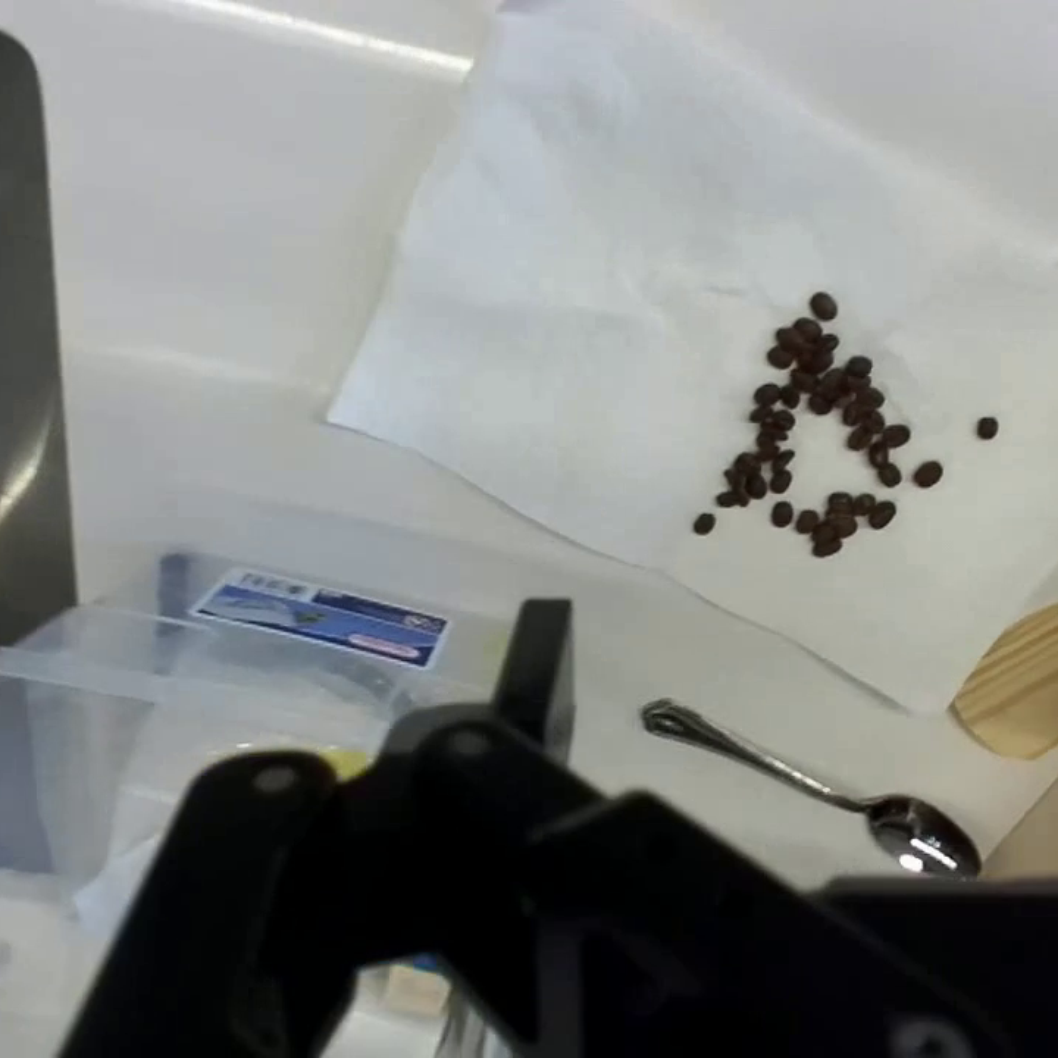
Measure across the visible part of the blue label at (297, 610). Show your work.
Actual size: about 9.1 cm
Edge pixels: (207, 589), (439, 643)
Size in pixels = sqrt((439 - 207)^2 + (643 - 589)^2) = 238 px
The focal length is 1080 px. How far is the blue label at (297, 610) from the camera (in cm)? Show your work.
Distance from the camera = focal length * actual size / size in pixels = 1080 * 9.1 / 238 = 41.3 cm
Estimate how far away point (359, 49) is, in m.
0.343
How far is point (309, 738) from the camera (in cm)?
46.0
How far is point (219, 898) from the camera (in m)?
0.091
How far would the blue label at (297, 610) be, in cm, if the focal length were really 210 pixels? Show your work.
Distance from the camera = focal length * actual size / size in pixels = 210 * 9.1 / 238 = 8.0 cm
